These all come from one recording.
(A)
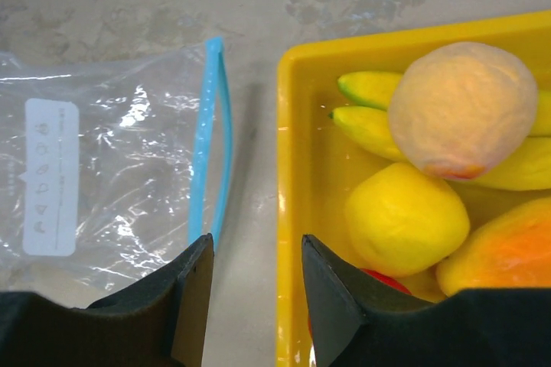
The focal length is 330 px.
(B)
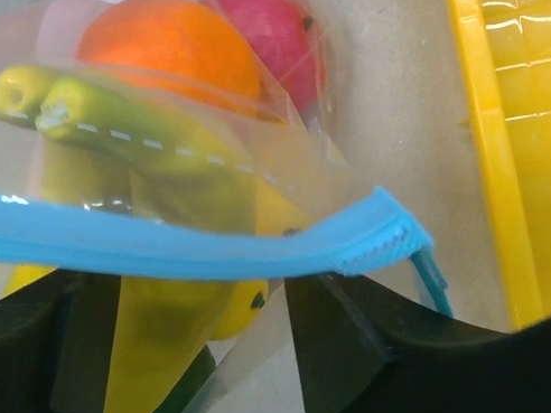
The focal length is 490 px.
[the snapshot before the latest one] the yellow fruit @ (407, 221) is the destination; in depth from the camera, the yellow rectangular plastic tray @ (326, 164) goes closer
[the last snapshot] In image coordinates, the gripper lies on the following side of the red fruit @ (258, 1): left.
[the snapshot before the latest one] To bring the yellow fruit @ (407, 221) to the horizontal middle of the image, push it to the left.
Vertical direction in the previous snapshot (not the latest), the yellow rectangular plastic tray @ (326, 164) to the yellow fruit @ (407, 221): down.
